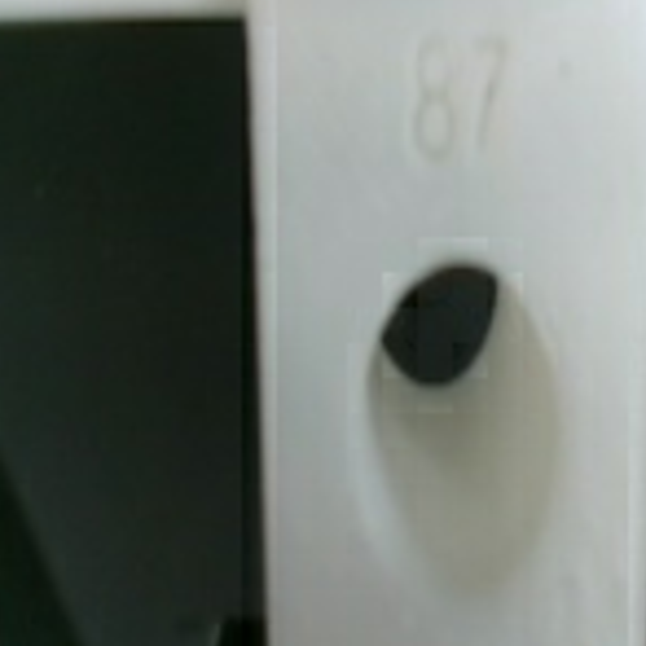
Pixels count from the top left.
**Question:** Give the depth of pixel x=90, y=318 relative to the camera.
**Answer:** Estimated at 190 millimeters.

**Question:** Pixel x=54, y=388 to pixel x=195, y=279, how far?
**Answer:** The distance is about 42 millimeters.

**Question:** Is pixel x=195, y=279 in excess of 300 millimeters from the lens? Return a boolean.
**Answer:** False

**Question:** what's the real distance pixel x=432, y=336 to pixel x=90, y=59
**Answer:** That's roughly 96 millimeters.

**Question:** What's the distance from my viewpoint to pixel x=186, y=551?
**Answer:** That's 199 millimeters.

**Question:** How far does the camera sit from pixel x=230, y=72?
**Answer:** It's roughly 177 millimeters from the lens.

